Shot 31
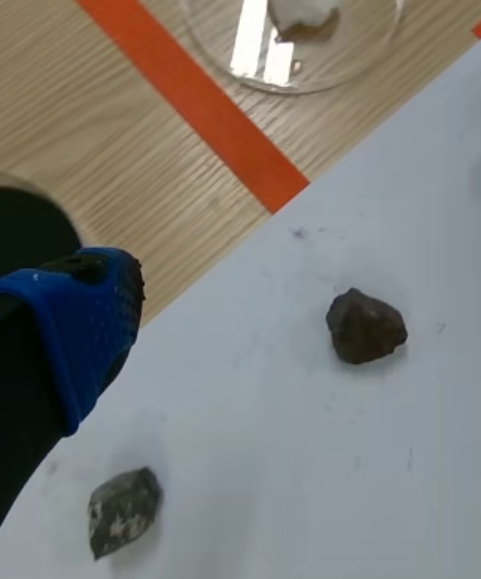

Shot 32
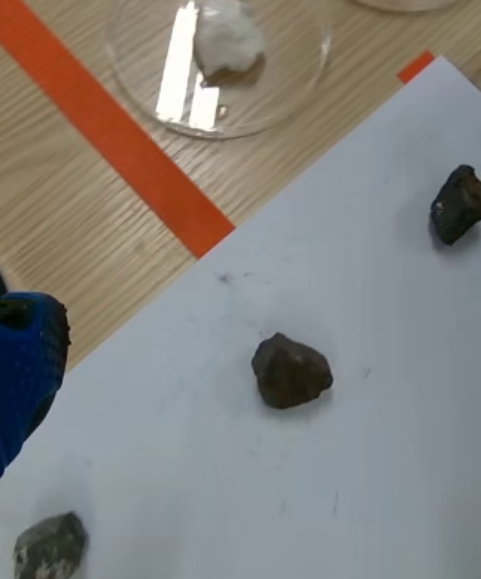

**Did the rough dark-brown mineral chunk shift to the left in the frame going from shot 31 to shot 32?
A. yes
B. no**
A.

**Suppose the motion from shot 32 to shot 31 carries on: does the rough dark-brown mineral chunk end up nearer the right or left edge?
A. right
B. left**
A.

